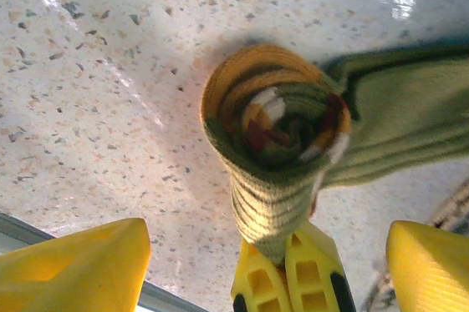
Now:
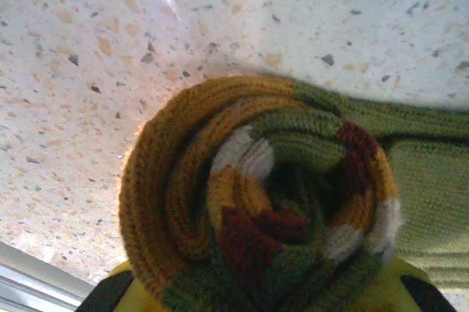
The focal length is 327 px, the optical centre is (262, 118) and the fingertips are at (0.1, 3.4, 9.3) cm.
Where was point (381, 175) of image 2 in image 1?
[341, 121]
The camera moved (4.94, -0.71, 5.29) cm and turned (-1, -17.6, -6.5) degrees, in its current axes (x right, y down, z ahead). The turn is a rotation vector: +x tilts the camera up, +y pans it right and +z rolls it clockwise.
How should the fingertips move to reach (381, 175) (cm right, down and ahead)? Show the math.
In image 1: (341, 121)
Lens distortion: small
Without the rotation = (341, 121) rotated by (1, 17.6, 6.5) degrees = (459, 132)
Parallax in x = 459 − 381 = 78 px
Pixels from centre = 459 − 262 = 197 px
Depth = (focal length × move right − pixels from centre × move ahead) / parallax = (327 × 4.94 − 197 × 5.29) / 78 = (1615.38 − 1042.13) / 78 = 573.25 / 78 = 7.3 cm
Right of the camera = (x − centre x) × depth / focal length = (381 − 262) × 7.3 / 327 = 2.7 cm
Down from the camera = (y − centre y) × depth / focal length = (175 − 118) × 7.3 / 327 = 1.3 cm
From the fingertips = (right, down, depth) − fingertips = (2.7, 1.3, 7.3) − (0.1, 3.4, 9.3) = (2.6, -2.1, -2.0) cm
Would closing now pinch that exact spot? no
